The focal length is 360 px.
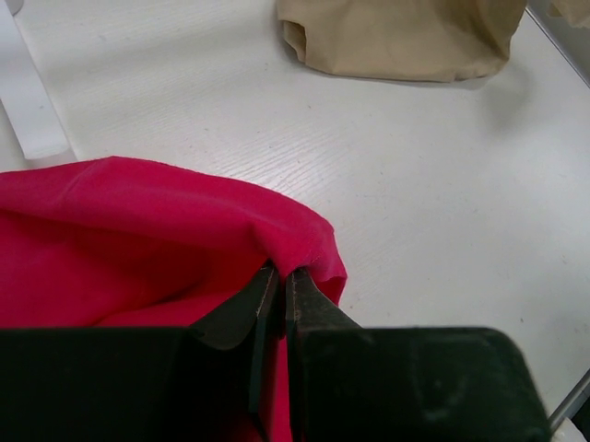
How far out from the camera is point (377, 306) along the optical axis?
301mm

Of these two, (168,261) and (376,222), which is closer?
(168,261)

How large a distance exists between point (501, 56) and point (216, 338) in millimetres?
484

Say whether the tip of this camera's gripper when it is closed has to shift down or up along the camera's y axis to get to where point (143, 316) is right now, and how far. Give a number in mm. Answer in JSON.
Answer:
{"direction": "down", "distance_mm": 39}

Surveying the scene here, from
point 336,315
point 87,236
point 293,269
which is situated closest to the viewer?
point 336,315

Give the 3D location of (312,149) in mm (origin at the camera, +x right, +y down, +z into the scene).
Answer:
(13, -70, 331)

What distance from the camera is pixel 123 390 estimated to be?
0.03 metres

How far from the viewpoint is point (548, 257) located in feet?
1.19

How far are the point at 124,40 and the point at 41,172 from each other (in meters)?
0.19

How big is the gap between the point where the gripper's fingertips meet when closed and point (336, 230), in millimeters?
167

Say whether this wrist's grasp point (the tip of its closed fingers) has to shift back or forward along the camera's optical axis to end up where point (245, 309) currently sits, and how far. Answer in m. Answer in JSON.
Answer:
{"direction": "back", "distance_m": 0.060}

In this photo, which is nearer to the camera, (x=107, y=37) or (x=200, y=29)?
(x=107, y=37)

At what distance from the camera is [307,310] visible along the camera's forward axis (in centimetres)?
8.9

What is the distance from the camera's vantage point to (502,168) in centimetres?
38.2

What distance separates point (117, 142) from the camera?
288 mm

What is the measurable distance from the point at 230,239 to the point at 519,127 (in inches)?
15.53

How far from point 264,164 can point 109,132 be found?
0.418 ft

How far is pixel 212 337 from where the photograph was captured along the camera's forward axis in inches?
2.78

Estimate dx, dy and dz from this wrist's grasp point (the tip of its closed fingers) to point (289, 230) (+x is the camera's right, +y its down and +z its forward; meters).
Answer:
(0.003, -0.014, -0.002)

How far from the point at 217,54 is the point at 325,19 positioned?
112 millimetres

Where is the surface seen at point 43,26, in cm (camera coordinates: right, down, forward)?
(-21.5, -16.9, 30.2)

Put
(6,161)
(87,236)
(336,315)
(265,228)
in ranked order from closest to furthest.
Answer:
(336,315), (265,228), (87,236), (6,161)

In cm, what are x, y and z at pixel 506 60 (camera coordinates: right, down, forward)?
(24.5, -19.5, 41.9)

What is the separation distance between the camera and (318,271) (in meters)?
0.14

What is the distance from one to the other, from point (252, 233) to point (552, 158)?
1.337ft

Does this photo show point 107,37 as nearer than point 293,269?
No

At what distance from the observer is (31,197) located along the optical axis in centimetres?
18.4
